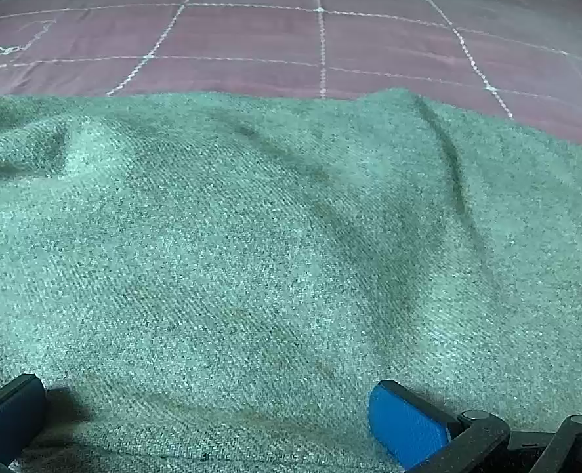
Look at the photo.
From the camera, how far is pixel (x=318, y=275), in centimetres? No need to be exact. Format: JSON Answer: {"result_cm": 17}
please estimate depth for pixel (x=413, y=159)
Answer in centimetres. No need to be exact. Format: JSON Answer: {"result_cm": 23}
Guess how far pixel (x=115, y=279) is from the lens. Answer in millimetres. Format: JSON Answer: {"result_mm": 150}
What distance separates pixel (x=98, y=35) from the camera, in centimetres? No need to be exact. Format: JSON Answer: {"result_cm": 44}
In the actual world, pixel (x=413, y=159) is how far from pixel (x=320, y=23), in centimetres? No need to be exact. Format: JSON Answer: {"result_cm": 30}
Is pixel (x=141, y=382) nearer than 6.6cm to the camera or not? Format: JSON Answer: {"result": false}
